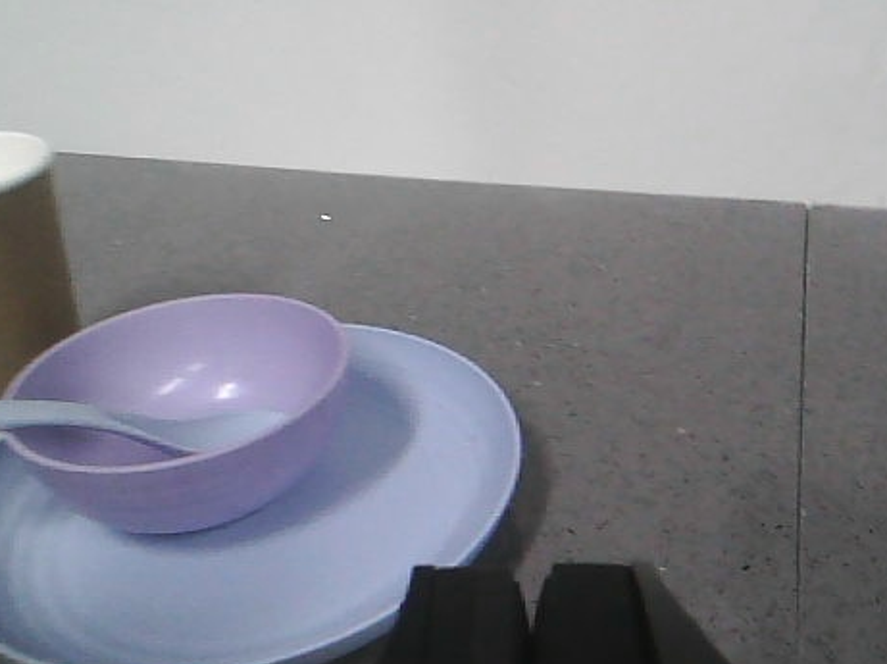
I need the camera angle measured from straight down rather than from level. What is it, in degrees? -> 61
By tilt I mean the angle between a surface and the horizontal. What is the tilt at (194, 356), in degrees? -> 59
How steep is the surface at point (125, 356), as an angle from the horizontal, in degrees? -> 60
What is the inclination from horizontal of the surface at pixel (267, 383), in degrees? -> 53
